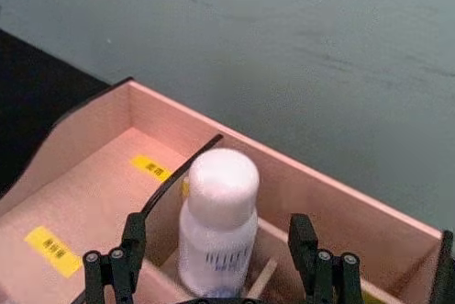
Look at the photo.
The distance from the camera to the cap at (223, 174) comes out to eighteen centimetres.
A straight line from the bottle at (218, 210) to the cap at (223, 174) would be two centimetres long.
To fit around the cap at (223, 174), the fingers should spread three centimetres.
